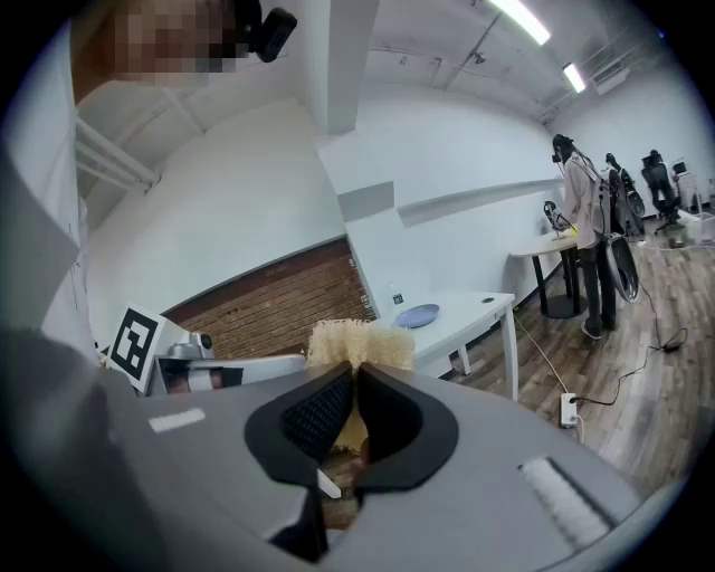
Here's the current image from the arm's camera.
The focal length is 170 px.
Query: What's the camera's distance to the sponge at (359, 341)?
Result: Approx. 0.111 metres.
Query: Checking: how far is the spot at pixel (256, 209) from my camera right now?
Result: Approx. 1.091 metres.
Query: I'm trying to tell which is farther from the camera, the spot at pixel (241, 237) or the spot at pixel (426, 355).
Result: The spot at pixel (241, 237).
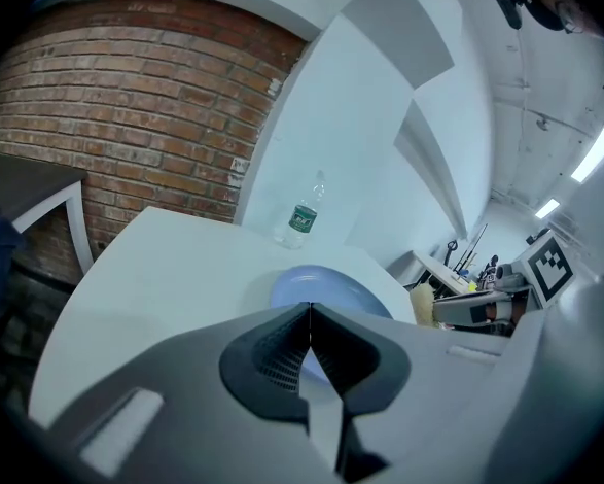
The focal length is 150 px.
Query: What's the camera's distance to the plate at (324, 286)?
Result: Approx. 0.324 metres.
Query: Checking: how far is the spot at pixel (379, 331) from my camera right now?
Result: Approx. 0.065 metres.
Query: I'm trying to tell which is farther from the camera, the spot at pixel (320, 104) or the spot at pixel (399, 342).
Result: The spot at pixel (320, 104).
